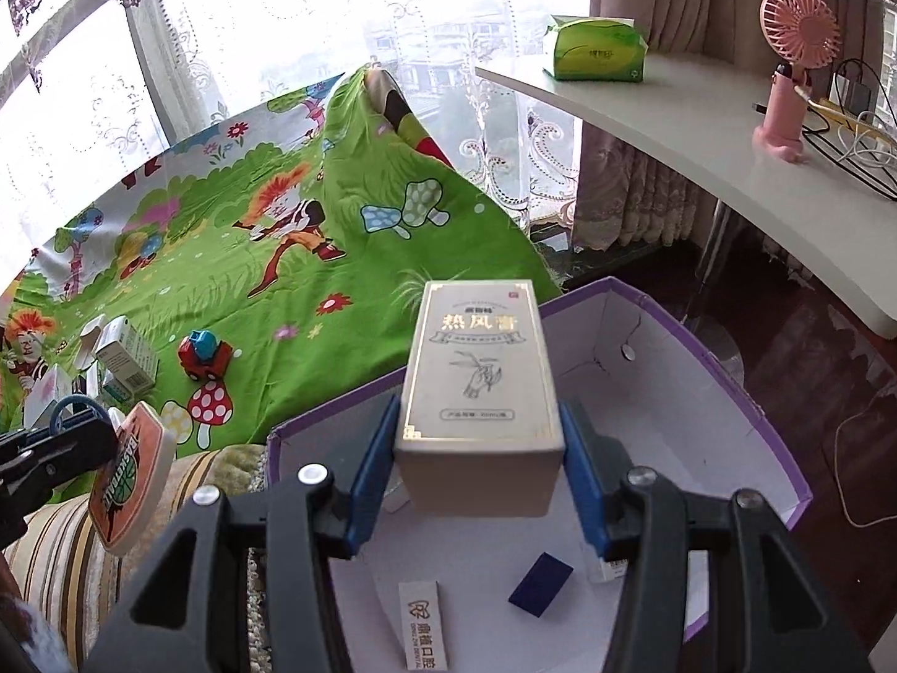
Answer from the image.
Check whether the width of the tan box near [479, 444] is under 2.7 centimeters. True or false?
false
Let me know the depth of the tan box near [479, 444].
~10.3 centimeters
